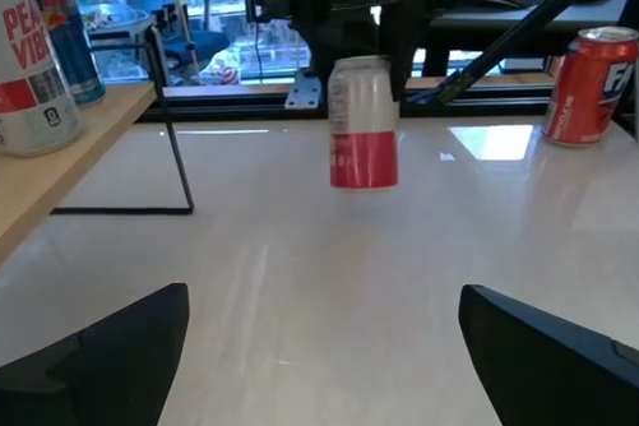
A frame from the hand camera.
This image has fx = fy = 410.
- Does the end effector need a leftward or rightward shift to align with the red can near (364, 109)? Return JSON.
- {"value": "right"}
- For the tool to point directly at the red can near (364, 109), does it move up or down in the camera picture? Return JSON.
- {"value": "up"}
- tcp to the red can near (364, 109) along the approach axis, how far
(Unit: centimeters) Return JSON.
- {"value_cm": 26.7}
